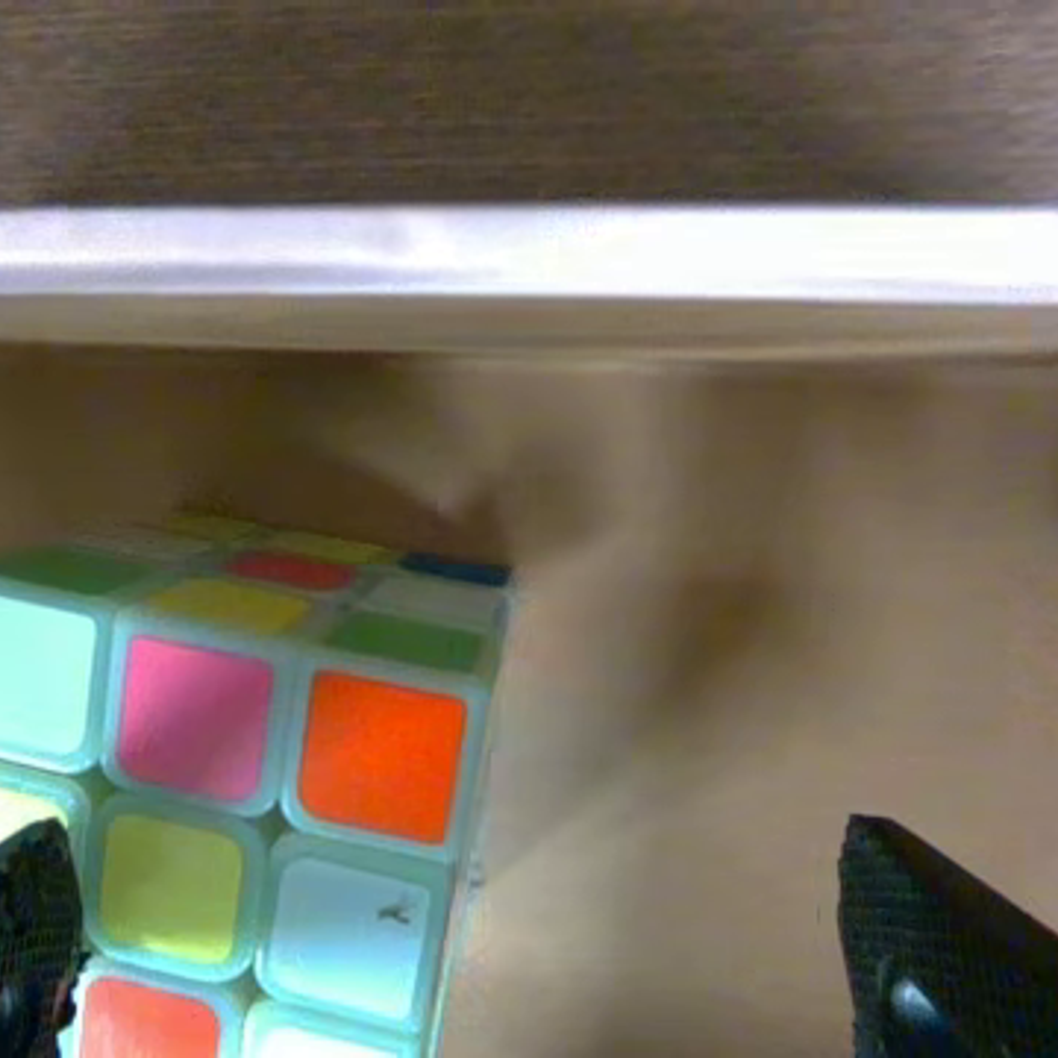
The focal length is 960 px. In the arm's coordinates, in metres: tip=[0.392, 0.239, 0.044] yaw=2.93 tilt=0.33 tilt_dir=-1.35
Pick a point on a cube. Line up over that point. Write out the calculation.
Cube: pixel (210, 809)
Spot straight below the gripper: (436, 865)
Offset right in the picture ≈ -0.024 m
Offset up in the picture ≈ 0.004 m
Picture right, in the arm's axes = (cos(yaw), sin(yaw)) = (cos(2.93), sin(2.93)) = (-0.978, 0.210)
Picture up, in the arm's axes = (-sin(yaw), cos(yaw)) = (-0.210, -0.978)
Move = offset right × picture right + offset up × picture up = -0.024 × (-0.978, 0.210) + 0.004 × (-0.210, -0.978) = (0.023, -0.009) m
Target = tip + move = (0.392, 0.239) + (0.023, -0.009) = (0.415, 0.230) m
Distance to move = √(0.023² + (-0.009)²) = 0.025 m
Already lined up (within 0.02 m)? 0.025 ≥ 0.02, so no
